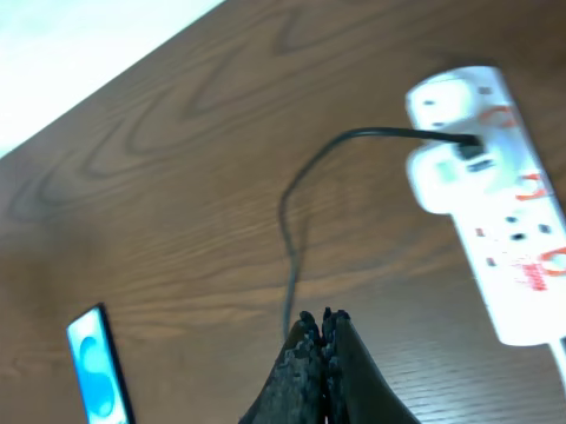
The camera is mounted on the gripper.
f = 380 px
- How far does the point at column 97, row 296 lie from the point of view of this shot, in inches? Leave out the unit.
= 20.3
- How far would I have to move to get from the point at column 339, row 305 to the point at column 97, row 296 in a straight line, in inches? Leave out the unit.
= 13.4
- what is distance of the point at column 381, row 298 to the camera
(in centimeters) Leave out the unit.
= 32.5
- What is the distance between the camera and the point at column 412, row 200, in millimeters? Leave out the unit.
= 318
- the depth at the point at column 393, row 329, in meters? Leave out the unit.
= 0.318
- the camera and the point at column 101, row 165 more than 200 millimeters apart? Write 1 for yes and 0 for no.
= 1
